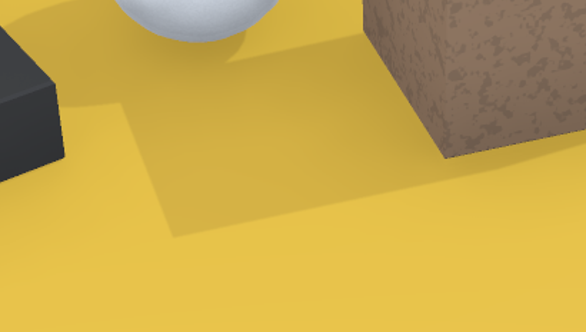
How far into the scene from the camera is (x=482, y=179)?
446 mm

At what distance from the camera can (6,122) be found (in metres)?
0.442

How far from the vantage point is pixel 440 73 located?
17.33 inches

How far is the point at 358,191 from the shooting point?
444 mm
